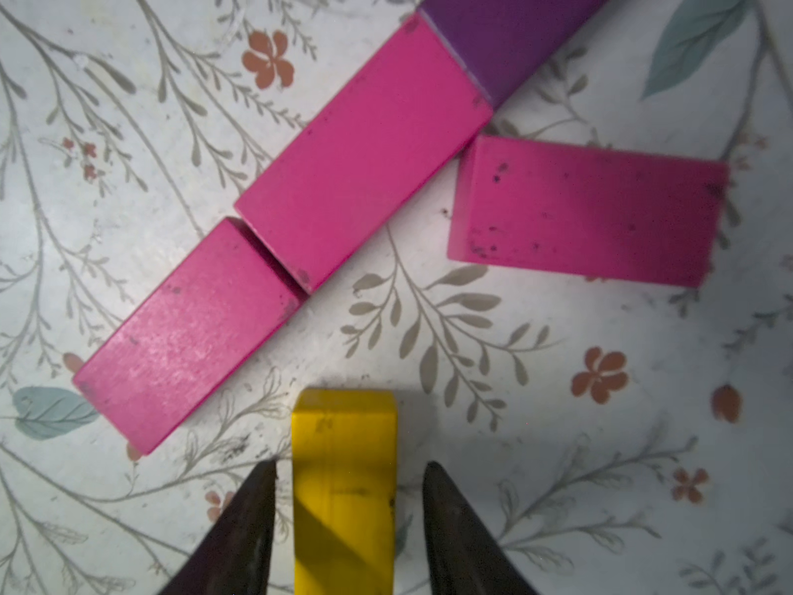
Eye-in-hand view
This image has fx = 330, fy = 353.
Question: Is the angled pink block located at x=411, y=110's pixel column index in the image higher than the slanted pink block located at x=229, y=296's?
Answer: yes

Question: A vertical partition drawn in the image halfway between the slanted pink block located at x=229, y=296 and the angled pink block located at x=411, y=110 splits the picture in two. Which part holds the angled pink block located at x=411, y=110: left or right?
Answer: right

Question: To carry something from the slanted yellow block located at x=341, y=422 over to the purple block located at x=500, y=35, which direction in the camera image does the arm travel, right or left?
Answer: right

